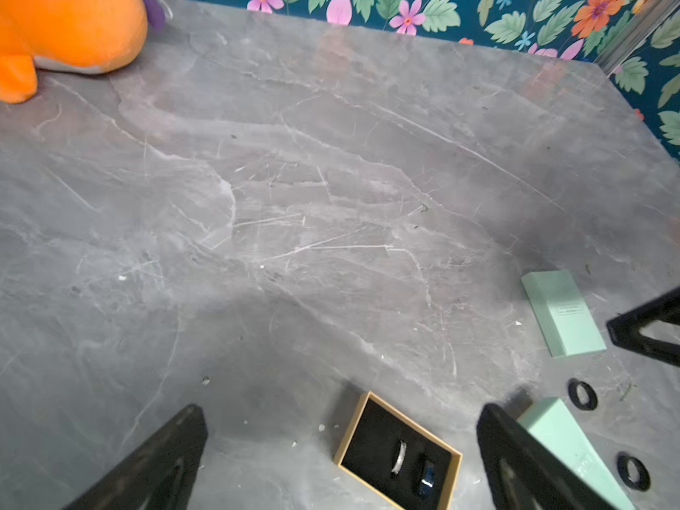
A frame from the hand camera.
Relative to the gripper in the camera image, which side does the orange plush toy occupy, right or left?
Answer:
left
Going by the picture, should the tan box at [450, 480] be shifted right or left to make it more off-centre?
Answer:
right
